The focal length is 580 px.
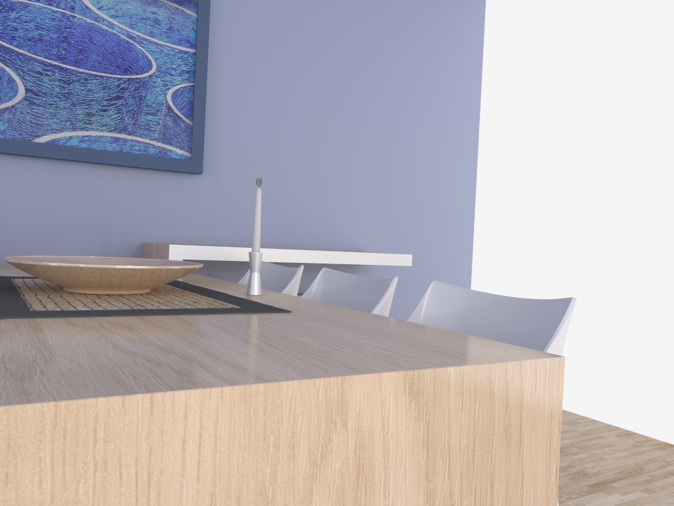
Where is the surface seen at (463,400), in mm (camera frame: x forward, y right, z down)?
(805, 175, 203)

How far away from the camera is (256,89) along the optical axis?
3.12 metres

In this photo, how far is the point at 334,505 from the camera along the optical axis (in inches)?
27.7

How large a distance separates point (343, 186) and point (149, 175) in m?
1.12

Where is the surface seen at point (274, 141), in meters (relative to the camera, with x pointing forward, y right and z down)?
(3.19, -0.34, -0.61)

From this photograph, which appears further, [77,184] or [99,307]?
[77,184]

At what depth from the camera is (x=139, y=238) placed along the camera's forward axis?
2841 mm

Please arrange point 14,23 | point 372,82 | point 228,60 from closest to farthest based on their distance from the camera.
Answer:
point 14,23 → point 228,60 → point 372,82

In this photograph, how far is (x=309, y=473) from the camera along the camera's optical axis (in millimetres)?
682

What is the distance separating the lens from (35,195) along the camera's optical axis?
2604 millimetres

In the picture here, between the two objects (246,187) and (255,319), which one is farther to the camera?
(246,187)

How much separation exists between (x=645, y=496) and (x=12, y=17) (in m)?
3.17

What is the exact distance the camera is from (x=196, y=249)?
252cm

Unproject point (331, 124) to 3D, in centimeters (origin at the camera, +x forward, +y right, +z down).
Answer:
(337, -3, -74)

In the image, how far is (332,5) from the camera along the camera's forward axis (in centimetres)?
334

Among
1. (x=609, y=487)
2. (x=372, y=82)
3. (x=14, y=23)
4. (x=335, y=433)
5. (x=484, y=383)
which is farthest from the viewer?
(x=372, y=82)

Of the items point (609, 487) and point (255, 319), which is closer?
point (255, 319)

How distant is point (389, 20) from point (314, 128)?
0.86 m

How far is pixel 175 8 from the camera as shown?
282 cm

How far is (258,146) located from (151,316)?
213cm

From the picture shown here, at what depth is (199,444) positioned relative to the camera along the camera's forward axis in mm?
613

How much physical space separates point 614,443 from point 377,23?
8.61 ft

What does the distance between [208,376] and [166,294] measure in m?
0.95
